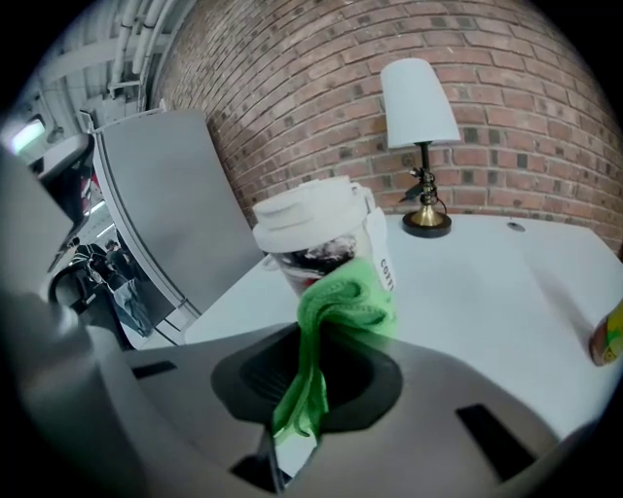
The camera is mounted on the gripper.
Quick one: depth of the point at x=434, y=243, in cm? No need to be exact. approximately 28 cm
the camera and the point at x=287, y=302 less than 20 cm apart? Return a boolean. false
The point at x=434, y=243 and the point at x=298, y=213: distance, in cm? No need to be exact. approximately 35 cm
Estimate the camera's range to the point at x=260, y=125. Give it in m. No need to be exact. approximately 0.49 m
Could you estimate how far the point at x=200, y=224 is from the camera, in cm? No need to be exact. approximately 58 cm
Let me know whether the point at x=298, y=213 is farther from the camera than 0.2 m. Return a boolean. false
